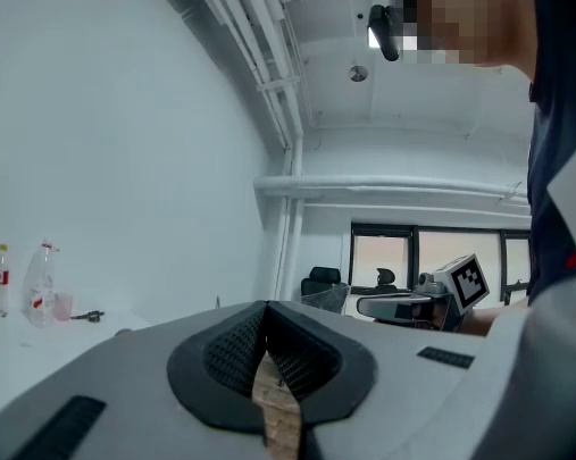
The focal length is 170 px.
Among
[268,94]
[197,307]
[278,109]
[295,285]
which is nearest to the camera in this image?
[197,307]

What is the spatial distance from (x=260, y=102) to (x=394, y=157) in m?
1.99

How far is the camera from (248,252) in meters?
1.97

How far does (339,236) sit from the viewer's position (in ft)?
7.17

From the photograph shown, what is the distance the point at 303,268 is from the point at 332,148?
1.69 meters

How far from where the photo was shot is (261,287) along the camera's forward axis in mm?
2166

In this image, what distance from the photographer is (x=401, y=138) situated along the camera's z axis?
84.15 inches

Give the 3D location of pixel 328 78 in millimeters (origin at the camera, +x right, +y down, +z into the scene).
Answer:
(598, -1949, 1762)

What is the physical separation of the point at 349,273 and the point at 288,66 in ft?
7.93

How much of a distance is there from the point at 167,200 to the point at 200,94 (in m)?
0.88

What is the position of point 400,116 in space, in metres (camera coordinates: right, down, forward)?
(1.799, -1.701, 2.132)

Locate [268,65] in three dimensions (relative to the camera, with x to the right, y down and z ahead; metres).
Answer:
(-0.134, -1.561, 1.209)

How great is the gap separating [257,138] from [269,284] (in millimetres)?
1854

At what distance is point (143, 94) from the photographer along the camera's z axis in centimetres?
56.6

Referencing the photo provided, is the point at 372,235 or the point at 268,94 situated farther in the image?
the point at 372,235

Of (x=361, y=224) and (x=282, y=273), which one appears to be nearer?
(x=282, y=273)

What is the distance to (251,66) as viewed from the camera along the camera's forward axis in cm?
115.6

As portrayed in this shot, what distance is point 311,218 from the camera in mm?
2284

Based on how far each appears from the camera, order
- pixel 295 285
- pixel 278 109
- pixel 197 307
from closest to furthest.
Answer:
pixel 197 307 → pixel 278 109 → pixel 295 285

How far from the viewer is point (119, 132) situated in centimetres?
50.9

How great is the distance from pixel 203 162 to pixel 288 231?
1302 millimetres

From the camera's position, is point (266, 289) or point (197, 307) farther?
point (266, 289)

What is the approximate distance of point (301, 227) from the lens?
2270 mm
